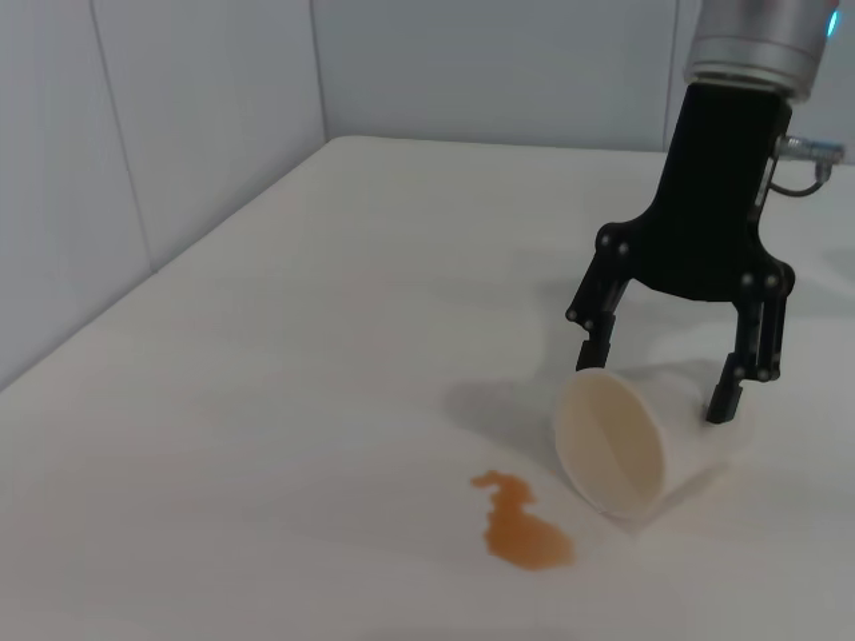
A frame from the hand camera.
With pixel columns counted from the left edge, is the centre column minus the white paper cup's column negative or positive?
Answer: Negative.
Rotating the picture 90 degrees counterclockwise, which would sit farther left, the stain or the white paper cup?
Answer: The white paper cup.
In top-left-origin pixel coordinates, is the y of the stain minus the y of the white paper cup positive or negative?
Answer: Positive.
